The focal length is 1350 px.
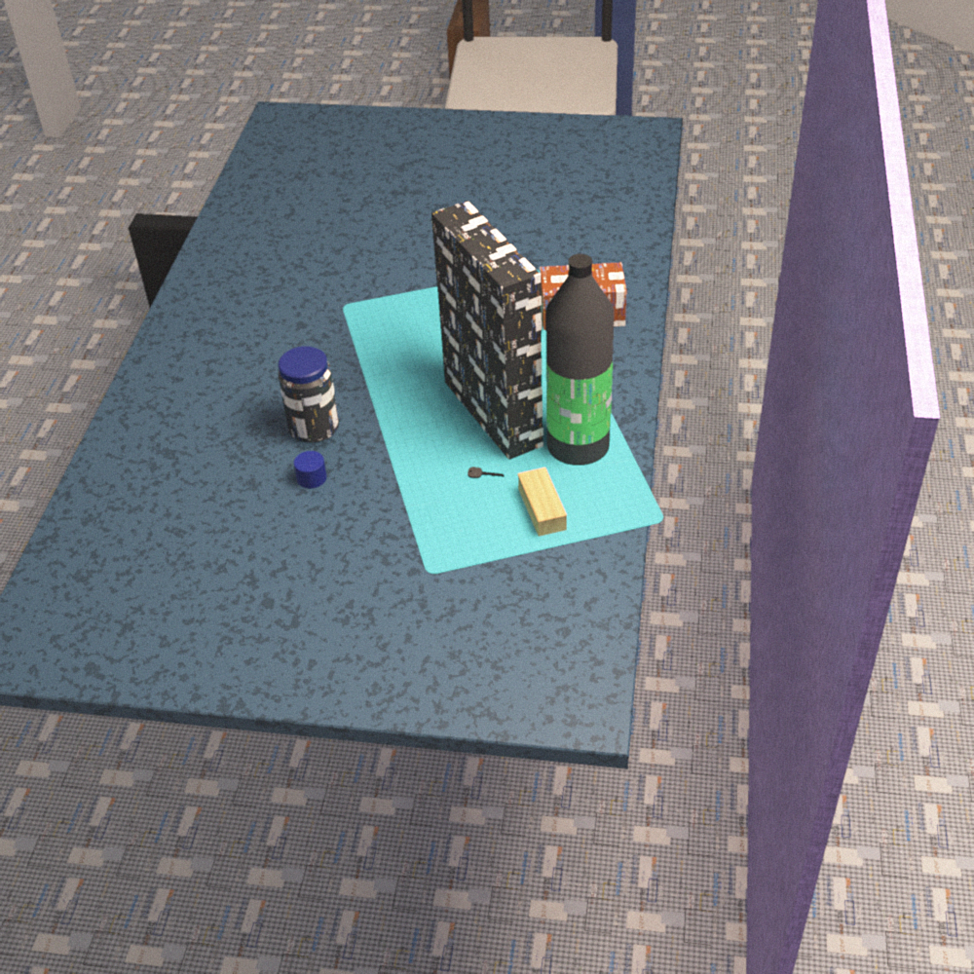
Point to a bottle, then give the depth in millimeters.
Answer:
[579,367], 1739 millimeters

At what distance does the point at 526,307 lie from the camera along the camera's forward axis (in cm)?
170.8

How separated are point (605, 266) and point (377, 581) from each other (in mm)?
660

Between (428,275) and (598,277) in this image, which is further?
(428,275)

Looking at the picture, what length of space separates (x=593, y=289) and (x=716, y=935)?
4.097 feet

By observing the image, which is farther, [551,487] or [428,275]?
[428,275]

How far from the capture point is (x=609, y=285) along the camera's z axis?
2040mm

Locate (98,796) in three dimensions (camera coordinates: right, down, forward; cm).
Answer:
(-74.6, 59.5, 260.0)

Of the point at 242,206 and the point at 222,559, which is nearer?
the point at 222,559

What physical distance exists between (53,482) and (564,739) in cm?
203.9

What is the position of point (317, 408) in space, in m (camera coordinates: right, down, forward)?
(-0.235, -0.108, 1.870)

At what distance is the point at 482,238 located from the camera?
5.719 feet

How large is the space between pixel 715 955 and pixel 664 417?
1379 mm

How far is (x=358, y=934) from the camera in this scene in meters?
2.378

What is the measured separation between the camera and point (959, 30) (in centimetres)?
451.3

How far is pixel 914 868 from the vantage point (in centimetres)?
242.5

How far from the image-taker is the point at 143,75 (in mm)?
4634

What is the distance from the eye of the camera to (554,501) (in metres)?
1.773

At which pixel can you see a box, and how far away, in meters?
(490,327), 1.752 meters
